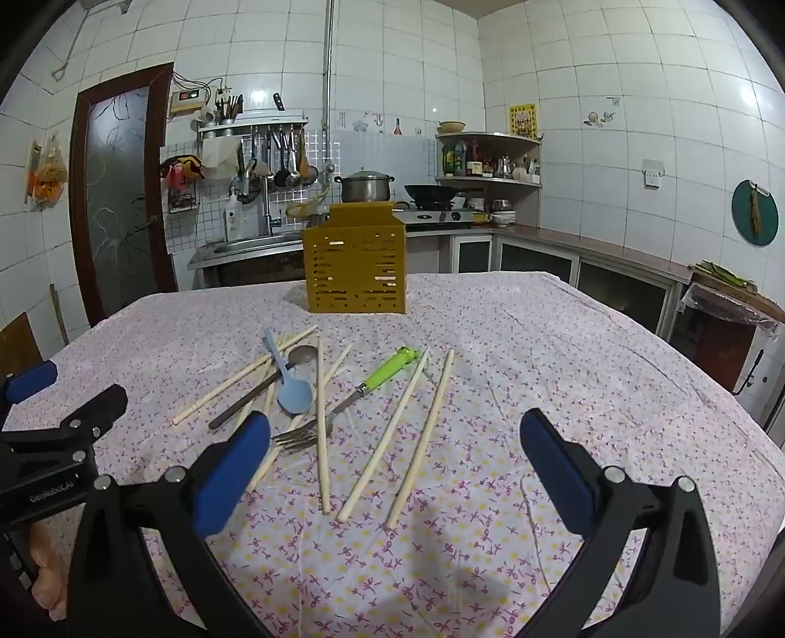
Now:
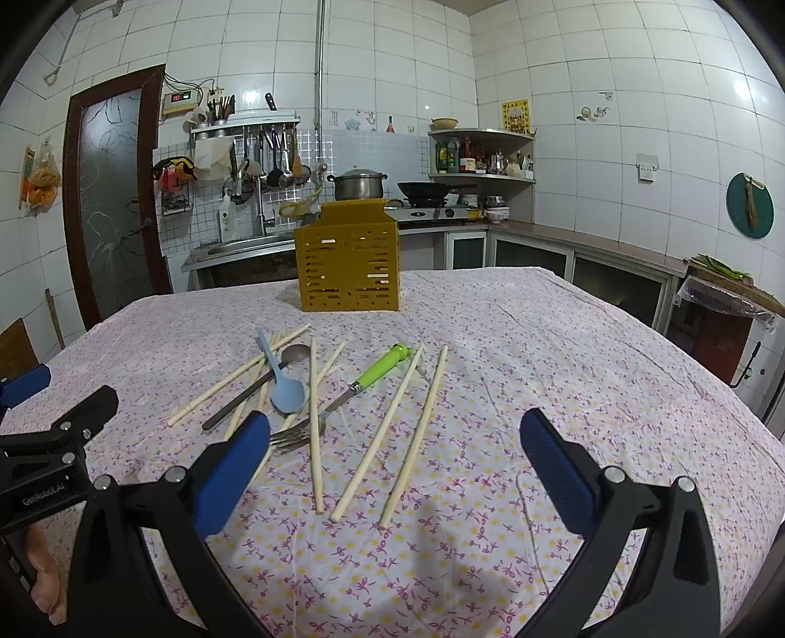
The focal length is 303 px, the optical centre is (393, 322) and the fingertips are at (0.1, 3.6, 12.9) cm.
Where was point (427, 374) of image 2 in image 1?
[434, 377]
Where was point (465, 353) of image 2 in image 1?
[471, 357]
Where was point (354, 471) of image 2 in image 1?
[361, 473]
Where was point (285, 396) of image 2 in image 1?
[292, 396]
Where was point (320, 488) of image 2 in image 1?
[327, 488]
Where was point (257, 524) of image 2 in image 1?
[263, 524]
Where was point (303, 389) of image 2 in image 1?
[310, 390]
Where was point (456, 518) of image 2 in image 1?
[461, 519]
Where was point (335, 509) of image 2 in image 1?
[341, 510]
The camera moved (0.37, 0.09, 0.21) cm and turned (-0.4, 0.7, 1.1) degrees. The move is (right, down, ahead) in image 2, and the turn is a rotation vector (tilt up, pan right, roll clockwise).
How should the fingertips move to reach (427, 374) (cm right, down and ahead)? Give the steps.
Same point in image 1: (434, 377)
Lens distortion: small
With the camera's turn undone = (434, 377) rotated by (0.4, -0.7, -1.1) degrees = (431, 374)
Shift in x = 431 - 427 = 4 px, too small to triangulate
Depth by eye ≈ 28.6 cm
Right of the camera = (x - centre x) · depth / focal length = (427 - 393) · 28.6 / 303 = 3.2 cm
Down from the camera = (y - centre y) · depth / focal length = (374 - 322) · 28.6 / 303 = 4.9 cm
From the fingertips = (right, down, depth) - fingertips = (3.2, 4.9, 28.6) - (0.1, 3.6, 12.9) = (3.1, 1.3, 15.7) cm
Between the fingers? no
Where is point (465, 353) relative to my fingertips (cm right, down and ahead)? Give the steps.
Same point in image 1: (471, 357)
Lens distortion: small
With the camera's turn undone = (471, 357) rotated by (0.4, -0.7, -1.1) degrees = (468, 353)
Shift in x = 468 - 465 = 3 px, too small to triangulate
Depth by eye ≈ 31.8 cm
Right of the camera ≈ 7.8 cm
Down from the camera ≈ 3.4 cm
From the fingertips = (right, down, depth) - fingertips = (7.8, 3.4, 31.8) - (0.1, 3.6, 12.9) = (7.7, -0.2, 18.9) cm
Between the fingers? no
